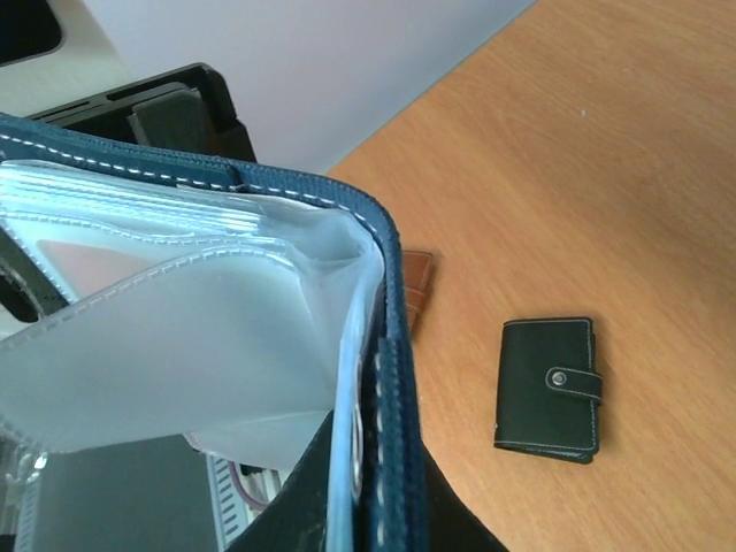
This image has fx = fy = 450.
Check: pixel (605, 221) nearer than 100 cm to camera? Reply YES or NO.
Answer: YES
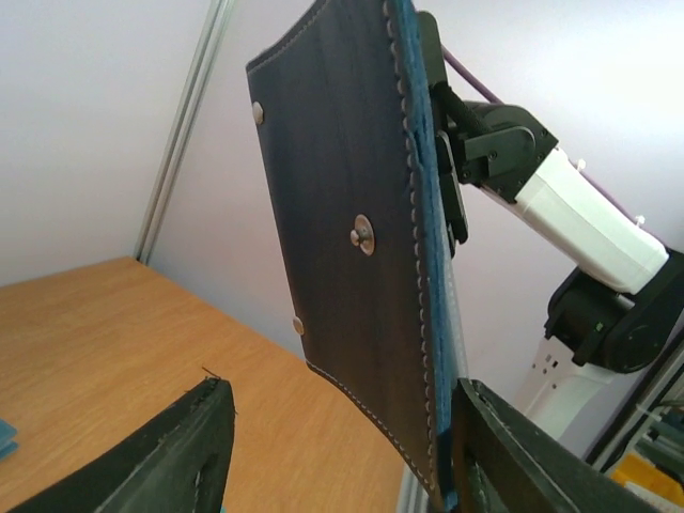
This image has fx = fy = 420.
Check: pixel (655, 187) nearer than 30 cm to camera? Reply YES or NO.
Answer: NO
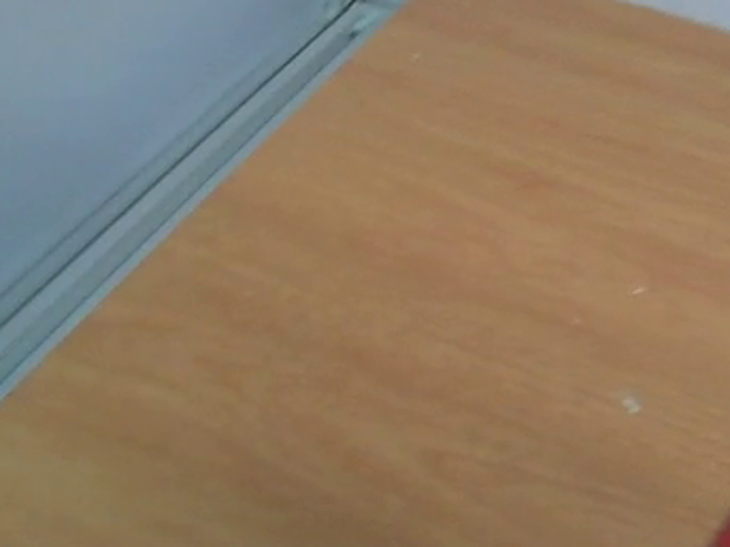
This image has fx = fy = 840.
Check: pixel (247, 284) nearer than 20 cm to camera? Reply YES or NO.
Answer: NO
